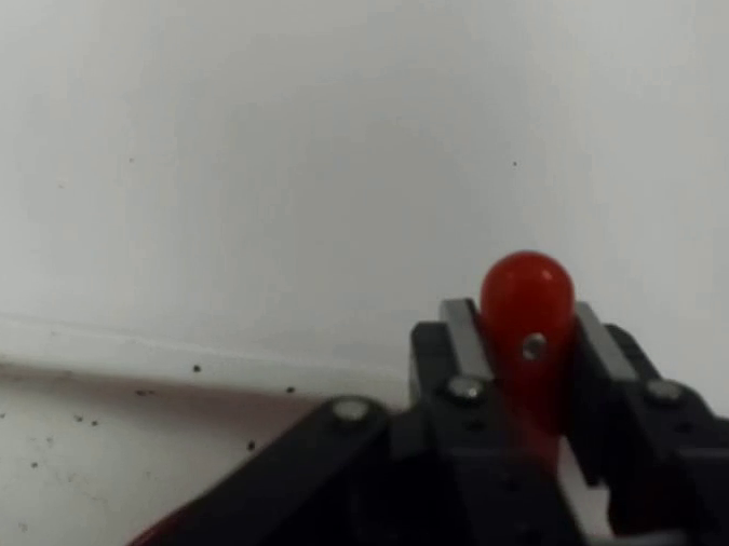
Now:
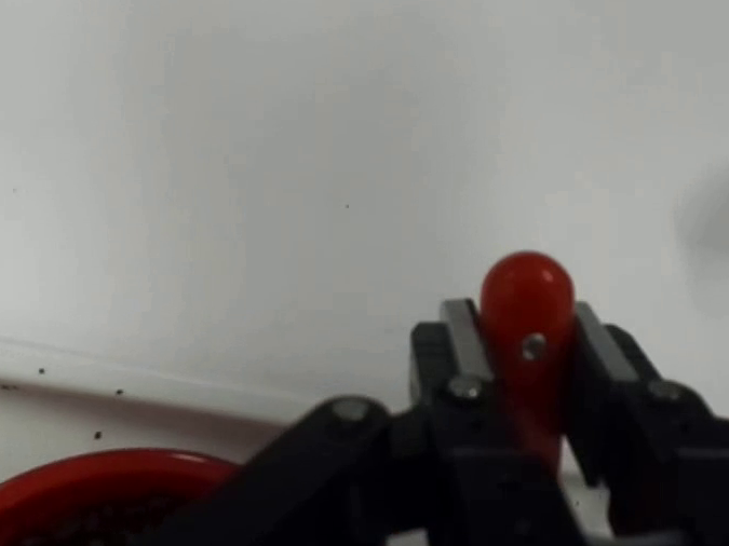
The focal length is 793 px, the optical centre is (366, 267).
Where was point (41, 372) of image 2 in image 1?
[196, 370]
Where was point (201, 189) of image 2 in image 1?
[346, 150]
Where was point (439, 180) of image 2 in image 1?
[614, 129]
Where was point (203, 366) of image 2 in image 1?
[364, 357]
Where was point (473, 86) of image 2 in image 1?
[643, 20]
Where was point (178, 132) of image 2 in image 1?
[315, 84]
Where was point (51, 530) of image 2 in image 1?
out of view
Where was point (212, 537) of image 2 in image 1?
on the gripper
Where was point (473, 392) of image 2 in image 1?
on the gripper
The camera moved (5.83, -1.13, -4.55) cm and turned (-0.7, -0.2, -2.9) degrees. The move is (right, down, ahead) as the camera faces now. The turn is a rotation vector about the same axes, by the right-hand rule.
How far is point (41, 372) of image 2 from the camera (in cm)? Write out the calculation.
In image 1: (196, 370)
Lens distortion: small
With the camera's turn undone = (196, 370) rotated by (0.7, 0.2, 2.9) degrees = (194, 351)
Shift in x = 194 - 41 = 153 px
Pixels from centre = 194 - 366 = -172 px
Depth = (focal length × move right - pixels from centre × move ahead) / shift = (793 × 5.83 - (-172) × (-4.55)) / 153 = (4623.19 - 782.6) / 153 = 3840.59 / 153 = 25.1 cm
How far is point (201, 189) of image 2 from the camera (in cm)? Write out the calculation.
In image 1: (346, 150)
Lens distortion: small
With the camera's turn undone = (346, 150) rotated by (0.7, 0.2, 2.9) degrees = (355, 139)
Shift in x = 355 - 201 = 154 px
Pixels from centre = 355 - 366 = -11 px
Depth = (focal length × move right - pixels from centre × move ahead) / shift = (793 × 5.83 - (-11) × (-4.55)) / 154 = (4623.19 - 50.05) / 154 = 4573.14 / 154 = 29.7 cm
